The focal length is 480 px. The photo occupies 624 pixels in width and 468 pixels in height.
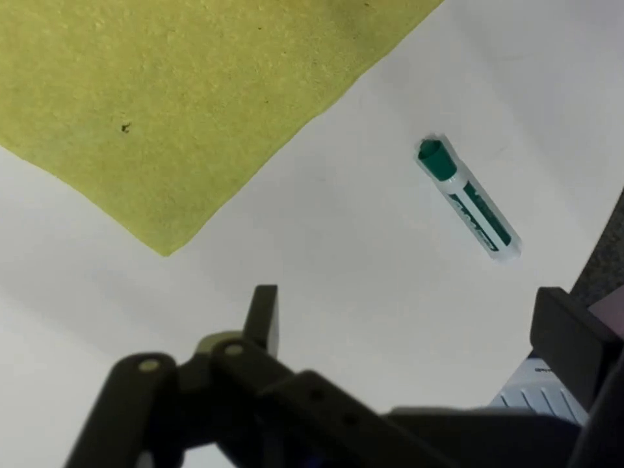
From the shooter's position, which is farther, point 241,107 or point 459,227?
point 459,227

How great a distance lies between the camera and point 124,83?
0.290 m

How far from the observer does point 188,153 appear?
0.315 meters

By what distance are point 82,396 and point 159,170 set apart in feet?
0.738

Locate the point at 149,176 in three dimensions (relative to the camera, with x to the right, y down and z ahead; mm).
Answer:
(-108, -38, 320)

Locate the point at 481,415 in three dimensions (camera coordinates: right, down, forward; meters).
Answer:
(0.034, 0.036, 0.095)

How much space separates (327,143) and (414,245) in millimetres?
109

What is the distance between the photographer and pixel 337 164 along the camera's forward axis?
0.329 metres

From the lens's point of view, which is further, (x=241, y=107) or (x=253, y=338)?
(x=241, y=107)

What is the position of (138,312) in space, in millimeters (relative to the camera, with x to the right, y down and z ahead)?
(-136, 62, 375)

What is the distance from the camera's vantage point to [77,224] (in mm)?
333

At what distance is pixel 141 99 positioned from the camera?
295 millimetres

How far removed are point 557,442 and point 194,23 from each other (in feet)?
0.897

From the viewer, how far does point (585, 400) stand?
0.129m

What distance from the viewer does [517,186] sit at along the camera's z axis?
1.144 ft

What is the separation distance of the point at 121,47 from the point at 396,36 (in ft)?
0.537

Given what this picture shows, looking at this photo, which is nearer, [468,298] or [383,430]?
[383,430]

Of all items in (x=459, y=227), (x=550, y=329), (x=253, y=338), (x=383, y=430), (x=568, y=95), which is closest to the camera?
(x=383, y=430)

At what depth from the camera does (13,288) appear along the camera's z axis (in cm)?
35.1

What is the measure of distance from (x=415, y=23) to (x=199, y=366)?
0.823 feet

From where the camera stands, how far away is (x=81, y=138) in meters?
0.304

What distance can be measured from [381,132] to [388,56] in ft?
0.158

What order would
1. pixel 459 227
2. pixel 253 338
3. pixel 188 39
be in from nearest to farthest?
pixel 253 338
pixel 188 39
pixel 459 227
